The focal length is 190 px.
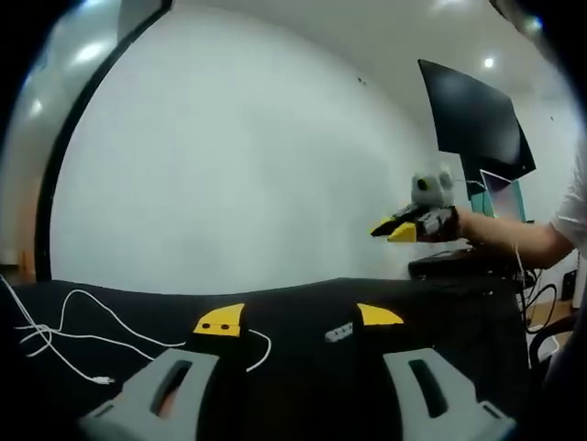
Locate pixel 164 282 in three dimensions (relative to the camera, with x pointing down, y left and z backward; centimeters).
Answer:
(18.4, 39.7, -46.0)

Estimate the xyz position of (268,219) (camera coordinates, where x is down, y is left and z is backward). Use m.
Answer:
(-0.007, 0.104, -0.692)

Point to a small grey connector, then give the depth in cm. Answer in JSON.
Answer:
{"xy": [338, 332], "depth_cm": 25.0}

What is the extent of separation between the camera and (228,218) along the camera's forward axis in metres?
0.61

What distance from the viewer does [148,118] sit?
0.46 m

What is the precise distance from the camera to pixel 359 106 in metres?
1.20

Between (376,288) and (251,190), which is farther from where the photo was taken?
(251,190)

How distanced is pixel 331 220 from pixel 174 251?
64.4cm

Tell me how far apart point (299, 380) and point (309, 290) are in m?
0.47

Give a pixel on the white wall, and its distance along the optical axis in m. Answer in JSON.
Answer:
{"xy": [238, 165], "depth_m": 0.652}

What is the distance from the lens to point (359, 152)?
1.08 metres

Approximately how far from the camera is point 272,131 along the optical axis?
75.3 cm

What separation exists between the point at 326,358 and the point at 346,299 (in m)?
0.29

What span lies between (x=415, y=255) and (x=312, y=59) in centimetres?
169.0

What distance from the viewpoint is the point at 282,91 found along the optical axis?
822 mm

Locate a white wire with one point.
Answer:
[269,346]

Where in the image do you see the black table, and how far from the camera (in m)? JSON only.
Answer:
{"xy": [303, 303], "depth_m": 0.455}

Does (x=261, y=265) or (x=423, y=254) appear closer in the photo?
(x=261, y=265)

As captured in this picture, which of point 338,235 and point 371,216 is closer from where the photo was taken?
point 338,235

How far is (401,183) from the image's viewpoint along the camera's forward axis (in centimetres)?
133.0

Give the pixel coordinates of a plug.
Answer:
(101,378)

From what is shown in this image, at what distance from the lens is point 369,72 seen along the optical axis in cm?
142.9

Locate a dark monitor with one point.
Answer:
(475,120)
